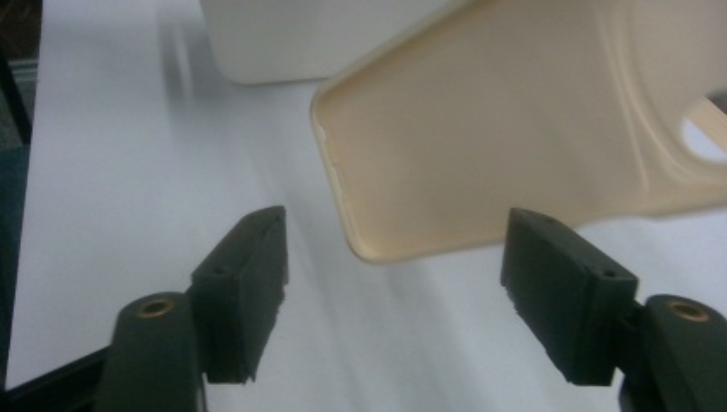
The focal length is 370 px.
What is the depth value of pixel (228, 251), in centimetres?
7.9
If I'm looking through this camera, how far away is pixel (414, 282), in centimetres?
20.9
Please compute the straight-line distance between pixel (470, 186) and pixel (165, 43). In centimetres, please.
26.2
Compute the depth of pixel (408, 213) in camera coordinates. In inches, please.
5.9
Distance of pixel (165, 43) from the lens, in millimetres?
280
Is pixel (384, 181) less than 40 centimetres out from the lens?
Yes
